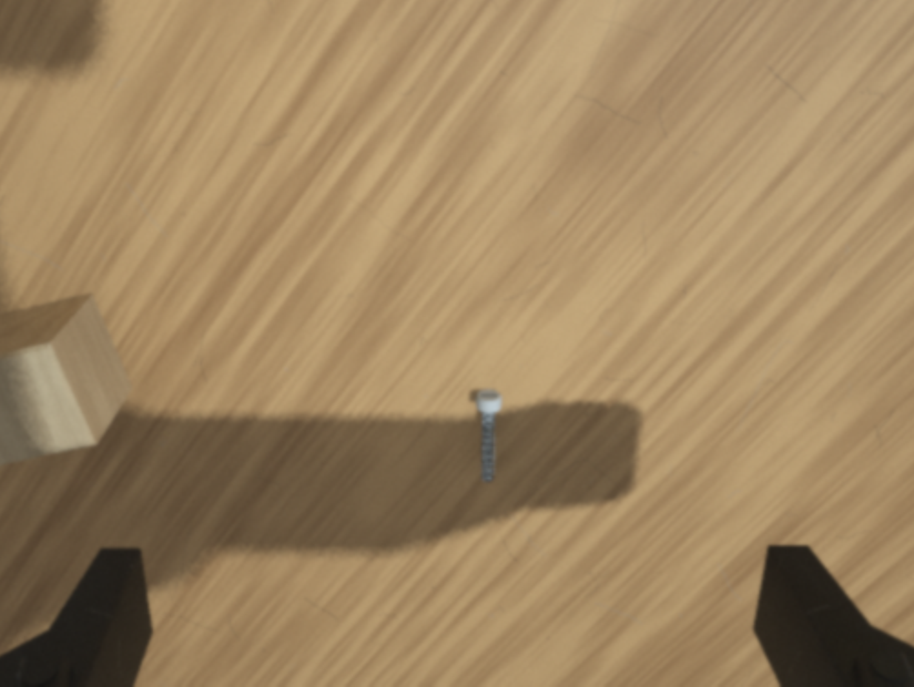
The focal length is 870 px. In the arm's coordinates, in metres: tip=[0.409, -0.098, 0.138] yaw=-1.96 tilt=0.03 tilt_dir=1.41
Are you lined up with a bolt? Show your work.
Bolt: pixel (488, 410)
Where the gripper would land: (449, 403)
Offset right in the picture ~ 0.009 m
Offset up in the picture ~ 0.002 m
Picture right, in the arm's axes = (cos(yaw), sin(yaw)) = (cos(-1.96), sin(-1.96)) = (-0.379, -0.925)
Picture up, in the arm's axes = (-sin(yaw), cos(yaw)) = (0.925, -0.379)
Move = offset right * picture right + offset up * picture up = 0.009 * (-0.379, -0.925) + 0.002 * (0.925, -0.379) = (-0.002, -0.009) m
New position = tip + move = (0.409, -0.098) + (-0.002, -0.009) = (0.407, -0.107) m
Length of the move = sqrt((-0.002)**2 + (-0.009)**2) = 0.009 m
Lined up (within 0.02 m)? 0.009 < 0.02, so yes
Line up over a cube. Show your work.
Cube: pixel (39, 381)
Where the gripper would land: (449, 403)
Offset right in the picture ~ -0.083 m
Offset up in the picture ~ 0.020 m
Picture right, in the arm's axes = (cos(yaw), sin(yaw)) = (cos(-1.96), sin(-1.96)) = (-0.379, -0.925)
Picture up, in the arm's axes = (-sin(yaw), cos(yaw)) = (0.925, -0.379)
Move = offset right * picture right + offset up * picture up = -0.083 * (-0.379, -0.925) + 0.020 * (0.925, -0.379) = (0.050, 0.069) m
New position = tip + move = (0.409, -0.098) + (0.050, 0.069) = (0.459, -0.029) m
Length of the move = sqrt(0.050**2 + 0.069**2) = 0.085 m
Lined up before moving (within 0.02 m)? 0.085 >= 0.02, so no
